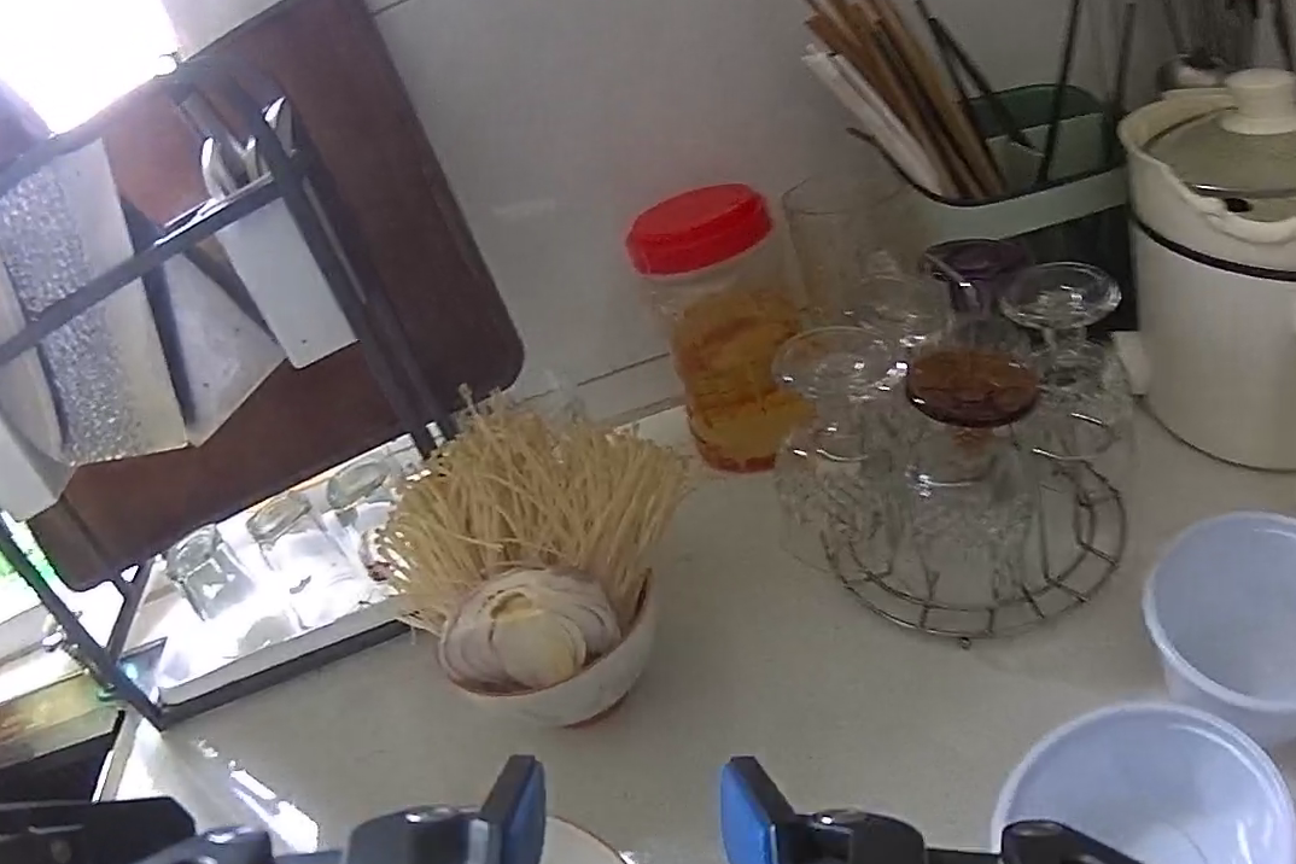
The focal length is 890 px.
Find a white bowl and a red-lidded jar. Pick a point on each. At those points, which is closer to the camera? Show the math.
White bowl: pixel (602, 686), depth ≈ 41.3 cm
Red-lidded jar: pixel (710, 261), depth ≈ 50.5 cm
Depths: 41.3 < 50.5
Closer: white bowl
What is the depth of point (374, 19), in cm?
46.9
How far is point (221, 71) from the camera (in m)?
0.400
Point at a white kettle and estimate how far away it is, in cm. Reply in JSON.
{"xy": [1260, 196], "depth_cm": 32.5}
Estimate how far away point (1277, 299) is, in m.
0.351
